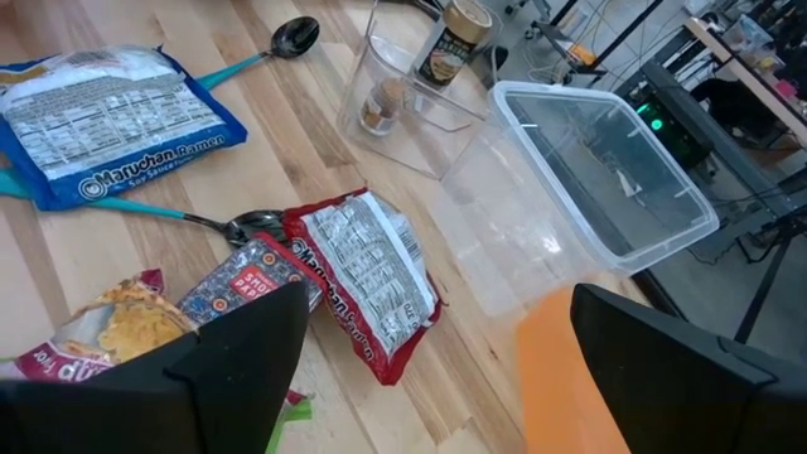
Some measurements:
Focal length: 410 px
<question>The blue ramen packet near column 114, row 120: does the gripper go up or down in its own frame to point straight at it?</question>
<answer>The gripper should go up.</answer>
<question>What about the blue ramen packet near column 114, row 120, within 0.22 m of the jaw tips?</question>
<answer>No</answer>
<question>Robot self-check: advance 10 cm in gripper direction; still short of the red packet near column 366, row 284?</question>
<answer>Yes</answer>
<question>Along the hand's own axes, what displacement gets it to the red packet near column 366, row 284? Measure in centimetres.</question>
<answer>Shift 3.8 cm to the left, 8.5 cm down and 16.7 cm forward.</answer>
